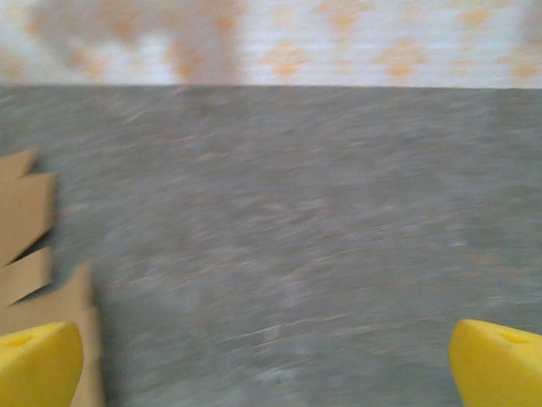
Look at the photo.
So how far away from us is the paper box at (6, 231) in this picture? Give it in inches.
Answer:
14.0 inches
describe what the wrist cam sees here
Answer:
A mostly empty, grey mottled surface, slightly blurry. There's torn or cut brown cardboard along the left side and a white strip with an orange pattern across the top. Yellow gripper tips show in the bottom corners.
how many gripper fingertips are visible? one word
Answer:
Two
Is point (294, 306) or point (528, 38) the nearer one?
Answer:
Point (294, 306)
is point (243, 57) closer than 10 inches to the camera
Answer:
No
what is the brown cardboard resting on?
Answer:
It's on the grey mottled surface.
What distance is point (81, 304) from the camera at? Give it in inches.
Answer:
11.0 inches
